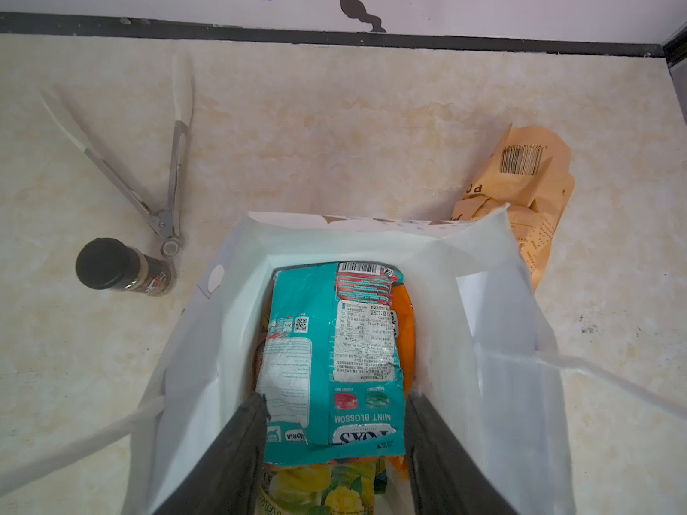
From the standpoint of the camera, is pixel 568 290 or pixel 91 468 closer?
pixel 91 468

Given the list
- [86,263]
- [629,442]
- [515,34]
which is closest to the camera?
[86,263]

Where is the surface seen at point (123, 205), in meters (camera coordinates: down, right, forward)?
(-0.060, -0.271, 0.341)

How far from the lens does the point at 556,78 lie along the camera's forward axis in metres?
0.47

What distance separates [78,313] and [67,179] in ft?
0.51

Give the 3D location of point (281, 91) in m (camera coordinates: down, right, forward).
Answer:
(-0.221, -0.088, 0.395)

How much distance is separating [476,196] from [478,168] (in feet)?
0.22

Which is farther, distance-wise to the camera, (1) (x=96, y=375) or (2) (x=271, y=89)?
(2) (x=271, y=89)

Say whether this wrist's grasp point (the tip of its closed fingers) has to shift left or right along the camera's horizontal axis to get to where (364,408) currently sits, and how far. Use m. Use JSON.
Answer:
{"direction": "right", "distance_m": 0.020}

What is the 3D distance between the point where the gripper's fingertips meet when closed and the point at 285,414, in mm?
150

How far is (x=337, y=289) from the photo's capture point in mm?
247

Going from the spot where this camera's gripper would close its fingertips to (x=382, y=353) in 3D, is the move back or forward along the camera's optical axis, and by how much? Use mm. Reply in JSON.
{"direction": "forward", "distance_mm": 140}

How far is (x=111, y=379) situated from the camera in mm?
315

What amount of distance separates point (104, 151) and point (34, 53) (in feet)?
0.53

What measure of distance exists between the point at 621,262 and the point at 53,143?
780 mm

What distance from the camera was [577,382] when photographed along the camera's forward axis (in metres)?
0.39

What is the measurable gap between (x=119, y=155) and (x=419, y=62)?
44.0 centimetres

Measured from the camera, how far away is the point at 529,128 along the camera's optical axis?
35.2cm

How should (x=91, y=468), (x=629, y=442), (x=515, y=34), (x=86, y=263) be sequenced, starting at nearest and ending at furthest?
(x=86, y=263) < (x=91, y=468) < (x=629, y=442) < (x=515, y=34)

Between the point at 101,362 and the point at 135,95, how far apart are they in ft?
1.03

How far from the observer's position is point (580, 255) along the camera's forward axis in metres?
0.42

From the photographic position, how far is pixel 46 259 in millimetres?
320

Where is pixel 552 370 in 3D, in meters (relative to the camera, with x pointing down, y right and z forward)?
(0.039, 0.078, 0.113)

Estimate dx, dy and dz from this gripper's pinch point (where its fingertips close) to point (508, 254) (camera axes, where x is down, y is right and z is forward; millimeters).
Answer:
(-48, 74, 28)

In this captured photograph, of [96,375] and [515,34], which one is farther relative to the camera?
[515,34]

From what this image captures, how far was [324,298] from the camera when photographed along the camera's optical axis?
9.65 inches

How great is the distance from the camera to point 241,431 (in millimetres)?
75
